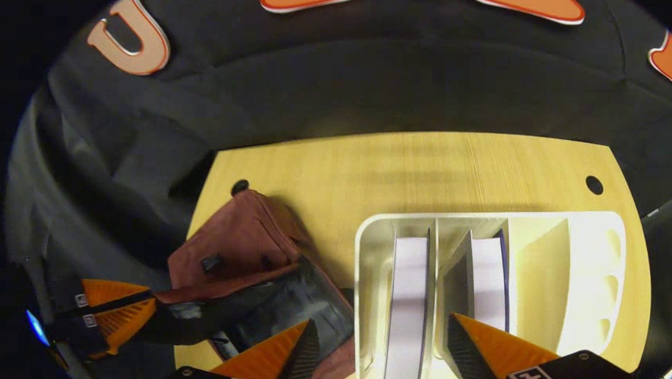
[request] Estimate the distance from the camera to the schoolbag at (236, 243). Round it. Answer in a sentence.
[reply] The schoolbag at (236, 243) has a depth from the camera of 41 centimeters.
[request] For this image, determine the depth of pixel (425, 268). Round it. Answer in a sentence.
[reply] The picture puts pixel (425, 268) at a depth of 18 centimeters.
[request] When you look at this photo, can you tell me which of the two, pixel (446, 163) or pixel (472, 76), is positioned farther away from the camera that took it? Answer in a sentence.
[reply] Of pixel (446, 163) and pixel (472, 76), the camera is farther from pixel (446, 163).
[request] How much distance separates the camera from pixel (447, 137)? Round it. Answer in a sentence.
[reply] The picture puts pixel (447, 137) at a depth of 52 centimeters.
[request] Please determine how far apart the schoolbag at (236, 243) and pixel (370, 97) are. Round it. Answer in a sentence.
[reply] From the schoolbag at (236, 243) to pixel (370, 97) it is 37 centimeters.
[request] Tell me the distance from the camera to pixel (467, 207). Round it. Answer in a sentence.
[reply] Looking through the camera, pixel (467, 207) is about 43 centimeters away.
